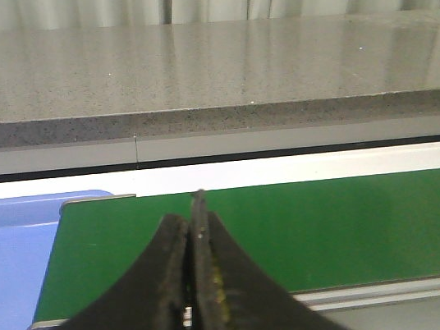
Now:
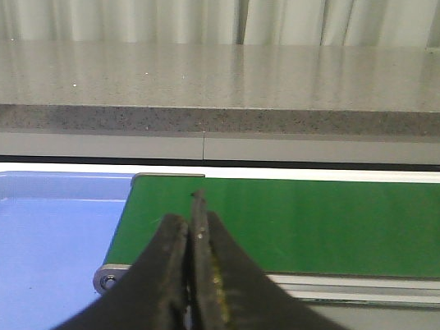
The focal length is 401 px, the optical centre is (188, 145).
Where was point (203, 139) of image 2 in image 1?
[135, 143]
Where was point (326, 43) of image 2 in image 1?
[252, 17]
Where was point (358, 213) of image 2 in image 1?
[282, 220]
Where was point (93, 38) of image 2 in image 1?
[10, 27]
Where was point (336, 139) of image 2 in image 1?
[263, 130]
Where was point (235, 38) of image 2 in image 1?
[162, 16]
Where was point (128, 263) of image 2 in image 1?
[59, 315]
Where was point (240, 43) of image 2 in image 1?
[167, 22]
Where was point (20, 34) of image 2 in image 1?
out of view
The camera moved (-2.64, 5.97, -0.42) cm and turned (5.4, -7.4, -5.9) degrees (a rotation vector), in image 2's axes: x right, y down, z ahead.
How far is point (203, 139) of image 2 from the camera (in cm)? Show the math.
Match in image 1: (135, 143)
Lens distortion: small
Without the rotation = (135, 143) rotated by (-5.4, 7.4, 5.9) degrees = (185, 178)
Parallax in y = 178 - 139 = 39 px
Pixels from centre = 178 - 145 = 33 px
Depth = (focal length * move down - pixels from centre * move ahead) / parallax = (401 * 5.97 - 33 * (-0.42)) / 39 = (2393.97 - (-13.86)) / 39 = 2407.83 / 39 = 61.7 cm
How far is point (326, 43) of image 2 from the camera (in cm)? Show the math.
Match in image 1: (252, 17)
Lens distortion: small
Without the rotation = (252, 17) rotated by (-5.4, 7.4, 5.9) degrees = (315, 64)
Parallax in y = 64 - 43 = 21 px
Pixels from centre = 64 - 145 = -81 px
Depth = (focal length * move down - pixels from centre * move ahead) / parallax = (401 * 5.97 - (-81) * (-0.42)) / 21 = (2393.97 - 34.02) / 21 = 2359.95 / 21 = 112.4 cm
